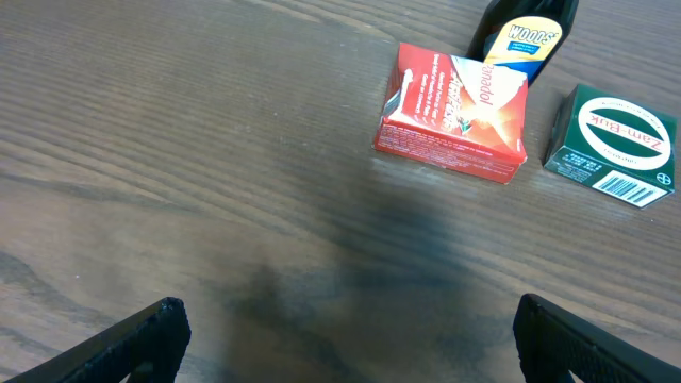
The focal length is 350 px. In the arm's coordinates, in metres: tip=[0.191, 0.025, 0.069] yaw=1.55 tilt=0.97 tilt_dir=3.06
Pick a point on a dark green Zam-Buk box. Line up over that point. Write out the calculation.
Dark green Zam-Buk box: pixel (611, 148)
Spot straight below the gripper: (326, 345)
Error right in the image: about 0.168 m
Error up in the image: about 0.108 m
Image right, in the arm's axes = (cos(yaw), sin(yaw)) = (cos(1.55), sin(1.55)) = (0.021, 1.000)
Image up, in the arm's axes = (-sin(yaw), cos(yaw)) = (-1.000, 0.021)
Move = error right * image right + error up * image up = 0.168 * (0.021, 1.000) + 0.108 * (-1.000, 0.021) = (-0.104, 0.170) m
Target = tip + move = (0.191, 0.025) + (-0.104, 0.170) = (0.087, 0.195) m
Distance to move = sqrt((-0.104)^2 + 0.170^2) = 0.199 m
Lined up to begin with (within 0.02 m)? 0.199 >= 0.02, so no
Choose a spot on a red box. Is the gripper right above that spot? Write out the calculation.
Red box: pixel (452, 118)
Spot straight below the gripper: (326, 345)
Error right in the image: about 0.069 m
Error up in the image: about 0.117 m
Image right, in the arm's axes = (cos(yaw), sin(yaw)) = (cos(1.55), sin(1.55)) = (0.021, 1.000)
Image up, in the arm's axes = (-sin(yaw), cos(yaw)) = (-1.000, 0.021)
Move = error right * image right + error up * image up = 0.069 * (0.021, 1.000) + 0.117 * (-1.000, 0.021) = (-0.116, 0.071) m
Target = tip + move = (0.191, 0.025) + (-0.116, 0.071) = (0.075, 0.096) m
Distance to move = sqrt((-0.116)^2 + 0.071^2) = 0.136 m
Lined up (within 0.02 m)? 0.136 >= 0.02, so no
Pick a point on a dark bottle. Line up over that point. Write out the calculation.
Dark bottle: pixel (526, 26)
Spot straight below the gripper: (326, 345)
Error right in the image: about 0.111 m
Error up in the image: about 0.167 m
Image right, in the arm's axes = (cos(yaw), sin(yaw)) = (cos(1.55), sin(1.55)) = (0.021, 1.000)
Image up, in the arm's axes = (-sin(yaw), cos(yaw)) = (-1.000, 0.021)
Move = error right * image right + error up * image up = 0.111 * (0.021, 1.000) + 0.167 * (-1.000, 0.021) = (-0.165, 0.115) m
Target = tip + move = (0.191, 0.025) + (-0.165, 0.115) = (0.026, 0.140) m
Distance to move = sqrt((-0.165)^2 + 0.115^2) = 0.201 m
Lined up to begin with (within 0.02 m)? 0.201 >= 0.02, so no
